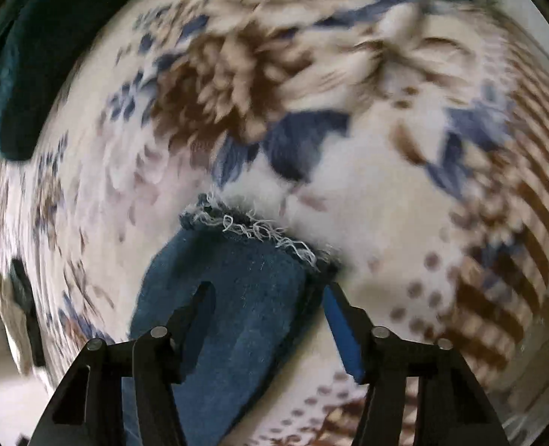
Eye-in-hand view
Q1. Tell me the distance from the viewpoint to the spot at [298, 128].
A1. 13.6 cm

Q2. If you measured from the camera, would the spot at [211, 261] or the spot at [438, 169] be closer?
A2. the spot at [438, 169]

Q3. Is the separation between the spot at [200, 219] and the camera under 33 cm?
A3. yes

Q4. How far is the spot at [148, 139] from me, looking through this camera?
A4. 17.7 cm

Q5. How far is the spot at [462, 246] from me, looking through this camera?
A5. 10.5 cm

